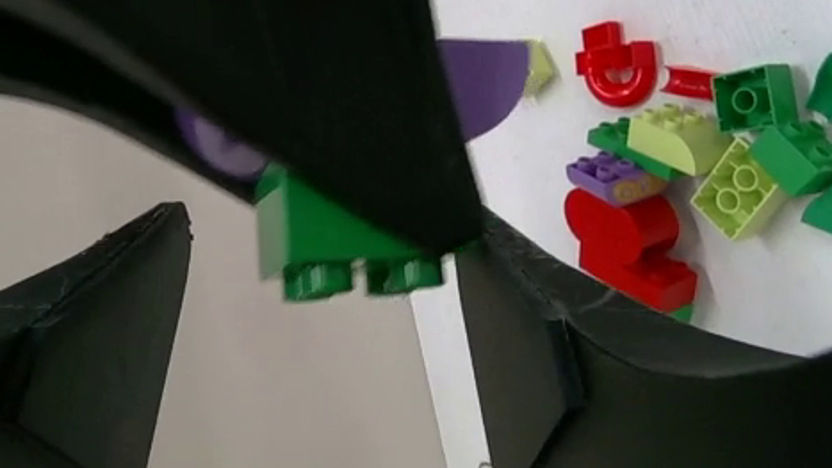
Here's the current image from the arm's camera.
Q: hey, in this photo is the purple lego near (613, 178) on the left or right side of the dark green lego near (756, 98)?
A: Left
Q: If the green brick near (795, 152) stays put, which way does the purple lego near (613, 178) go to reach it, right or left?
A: Right
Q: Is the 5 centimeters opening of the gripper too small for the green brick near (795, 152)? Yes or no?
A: No
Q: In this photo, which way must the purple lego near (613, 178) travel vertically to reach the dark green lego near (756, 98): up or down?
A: Up
